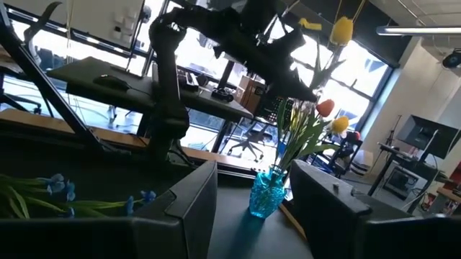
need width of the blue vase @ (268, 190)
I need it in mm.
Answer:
78 mm
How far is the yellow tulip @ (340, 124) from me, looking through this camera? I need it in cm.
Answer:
53.0 cm
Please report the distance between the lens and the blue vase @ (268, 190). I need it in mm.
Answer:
547 mm
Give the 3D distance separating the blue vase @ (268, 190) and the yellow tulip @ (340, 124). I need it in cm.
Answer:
22.3 cm
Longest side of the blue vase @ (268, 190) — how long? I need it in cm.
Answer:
13.2 cm
